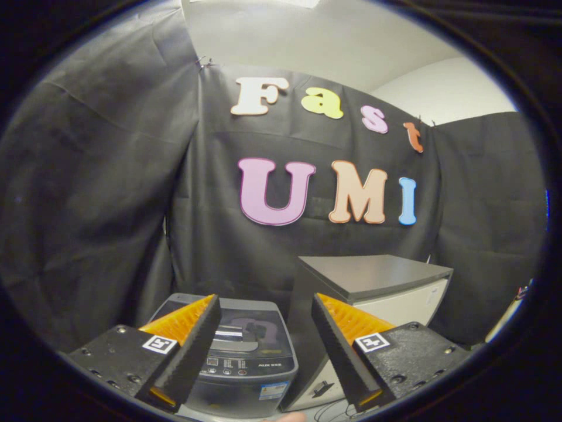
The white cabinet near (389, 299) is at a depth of 27.9 cm.
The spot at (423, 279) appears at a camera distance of 30.3 cm.
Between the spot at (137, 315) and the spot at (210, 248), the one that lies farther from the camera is the spot at (210, 248).
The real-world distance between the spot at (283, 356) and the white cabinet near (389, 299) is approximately 26.6 cm.
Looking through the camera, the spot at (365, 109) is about 88.2 cm away.
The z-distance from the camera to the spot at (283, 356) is 30.3 cm.
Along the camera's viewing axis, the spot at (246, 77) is 72.1 cm out.
